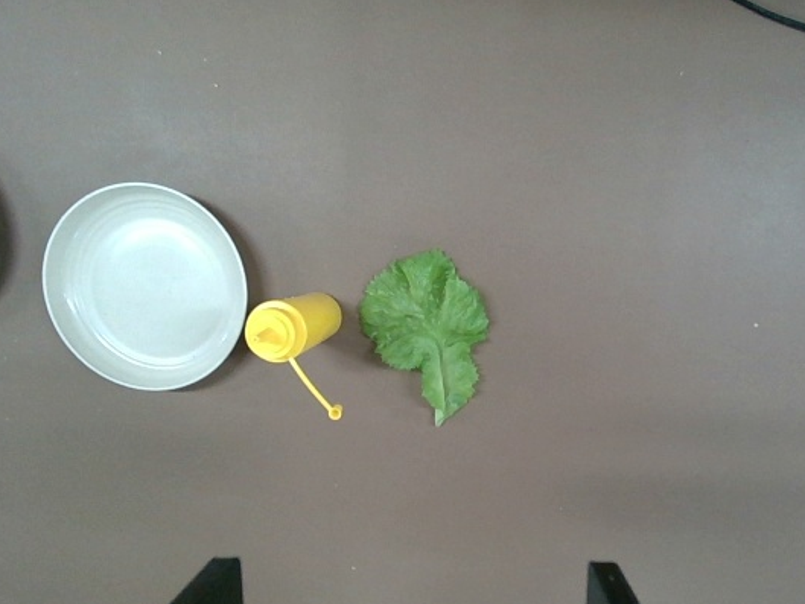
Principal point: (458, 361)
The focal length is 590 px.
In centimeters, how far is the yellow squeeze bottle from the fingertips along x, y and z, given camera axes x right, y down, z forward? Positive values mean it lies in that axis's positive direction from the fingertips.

(-11.8, -8.5, 27.0)

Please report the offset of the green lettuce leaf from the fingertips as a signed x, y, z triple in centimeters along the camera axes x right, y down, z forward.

(-2.5, -10.3, 40.5)

